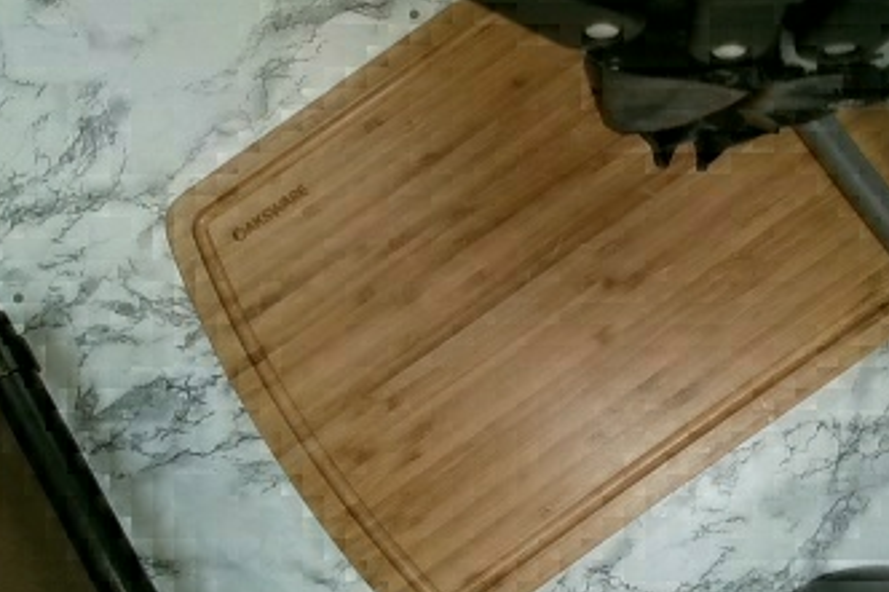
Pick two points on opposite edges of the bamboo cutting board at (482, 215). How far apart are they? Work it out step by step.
Real span: about 29.2 cm
Edges: (374, 63), (675, 487)
Apparent span = sqrt((675 - 374)^2 + (487 - 63)^2) = 520 px
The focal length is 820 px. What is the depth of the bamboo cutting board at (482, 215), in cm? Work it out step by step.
Distance from the camera = focal length * real span / apparent span = 820 * 29.2 / 520 = 46.0 cm
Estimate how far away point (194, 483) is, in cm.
46.7
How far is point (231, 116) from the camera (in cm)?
48.8
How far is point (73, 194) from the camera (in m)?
0.49
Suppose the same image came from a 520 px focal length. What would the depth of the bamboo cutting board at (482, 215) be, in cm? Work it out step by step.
Distance from the camera = focal length * real span / apparent span = 520 * 29.2 / 520 = 29.2 cm
